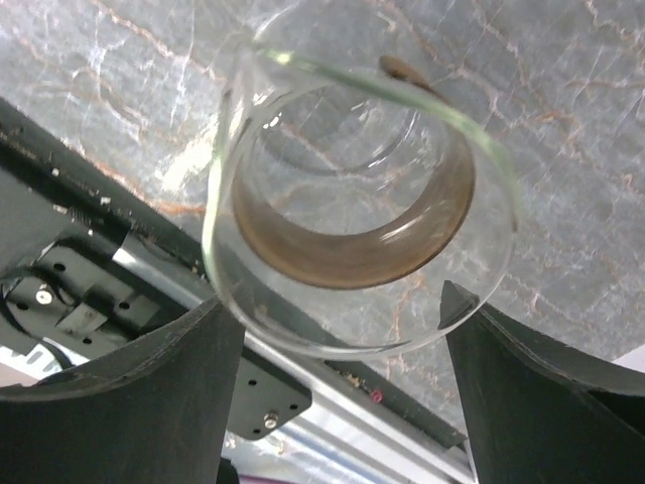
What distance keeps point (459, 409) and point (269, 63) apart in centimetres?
30.3

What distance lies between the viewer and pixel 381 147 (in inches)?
8.87

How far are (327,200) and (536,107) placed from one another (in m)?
0.12

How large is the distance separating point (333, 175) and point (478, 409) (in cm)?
15.1

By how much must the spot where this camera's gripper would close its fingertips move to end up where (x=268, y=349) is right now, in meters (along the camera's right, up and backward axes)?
(-0.044, -0.056, -0.154)

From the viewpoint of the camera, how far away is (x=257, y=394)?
1.041 feet

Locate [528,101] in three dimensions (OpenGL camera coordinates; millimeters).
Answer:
(105, 71, -213)

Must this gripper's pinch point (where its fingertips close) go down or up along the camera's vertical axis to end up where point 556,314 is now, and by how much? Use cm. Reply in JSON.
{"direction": "down", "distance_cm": 3.3}

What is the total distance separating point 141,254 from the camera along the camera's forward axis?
26.0 cm

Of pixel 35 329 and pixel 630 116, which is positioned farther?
pixel 35 329

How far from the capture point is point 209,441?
0.365ft

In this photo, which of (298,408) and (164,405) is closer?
(164,405)

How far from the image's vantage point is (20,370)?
0.987ft

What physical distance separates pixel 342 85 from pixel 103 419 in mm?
175

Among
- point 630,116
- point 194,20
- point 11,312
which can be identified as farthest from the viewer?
point 11,312

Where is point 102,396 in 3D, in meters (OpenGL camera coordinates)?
(-0.032, -0.023, -0.065)

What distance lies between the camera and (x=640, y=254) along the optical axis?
0.27 m

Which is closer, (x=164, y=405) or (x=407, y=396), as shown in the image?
(x=164, y=405)

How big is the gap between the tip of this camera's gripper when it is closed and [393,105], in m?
0.11

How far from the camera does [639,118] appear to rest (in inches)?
8.64

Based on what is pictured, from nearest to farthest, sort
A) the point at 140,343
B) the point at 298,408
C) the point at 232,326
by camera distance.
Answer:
the point at 140,343 → the point at 232,326 → the point at 298,408

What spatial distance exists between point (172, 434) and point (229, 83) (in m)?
0.16

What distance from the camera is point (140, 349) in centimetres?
9.3

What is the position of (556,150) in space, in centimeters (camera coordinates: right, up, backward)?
(12.8, 5.0, -22.9)

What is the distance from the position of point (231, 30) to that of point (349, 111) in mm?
64

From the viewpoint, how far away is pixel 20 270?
0.25 meters

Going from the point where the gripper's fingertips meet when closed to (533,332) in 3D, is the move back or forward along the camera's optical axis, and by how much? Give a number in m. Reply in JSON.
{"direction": "back", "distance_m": 0.053}
